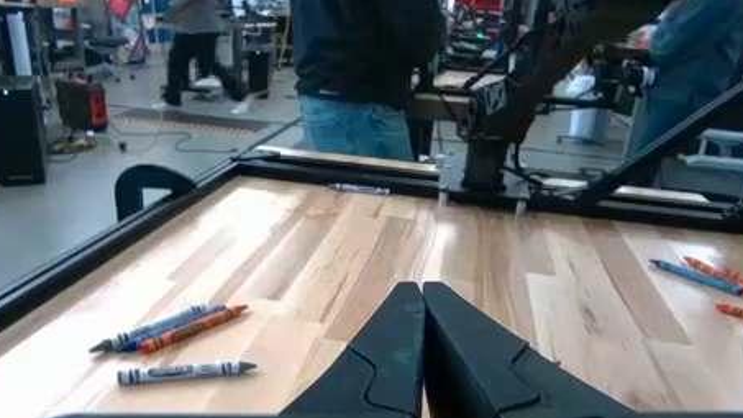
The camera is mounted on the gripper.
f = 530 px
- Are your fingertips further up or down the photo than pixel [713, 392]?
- Up.
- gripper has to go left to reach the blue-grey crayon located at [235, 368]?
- Yes.
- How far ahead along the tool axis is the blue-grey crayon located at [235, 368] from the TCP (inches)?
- 9 in.
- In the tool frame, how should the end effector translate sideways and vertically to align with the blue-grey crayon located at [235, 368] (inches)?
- Left 4 in; down 7 in.
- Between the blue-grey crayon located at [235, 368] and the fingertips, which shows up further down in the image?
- The blue-grey crayon located at [235, 368].
